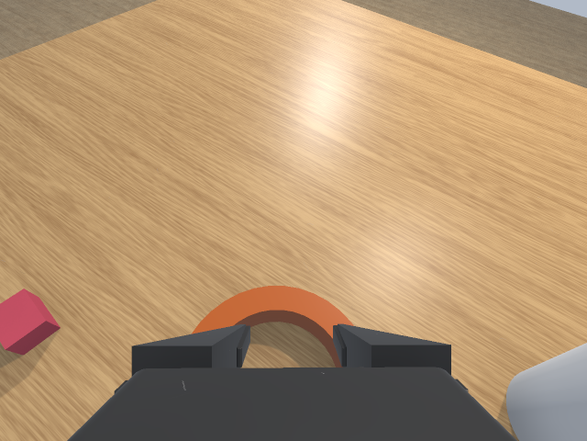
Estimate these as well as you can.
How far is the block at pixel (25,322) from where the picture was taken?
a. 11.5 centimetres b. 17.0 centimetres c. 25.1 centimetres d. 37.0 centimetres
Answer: b
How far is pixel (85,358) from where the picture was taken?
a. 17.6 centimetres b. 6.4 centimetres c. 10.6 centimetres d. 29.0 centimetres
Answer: a
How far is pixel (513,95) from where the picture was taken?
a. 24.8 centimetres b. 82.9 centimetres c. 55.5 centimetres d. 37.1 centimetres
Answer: d
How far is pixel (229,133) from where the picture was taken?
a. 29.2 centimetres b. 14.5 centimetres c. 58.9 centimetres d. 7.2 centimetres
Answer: a
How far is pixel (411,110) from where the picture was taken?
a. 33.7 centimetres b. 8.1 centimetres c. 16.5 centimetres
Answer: a
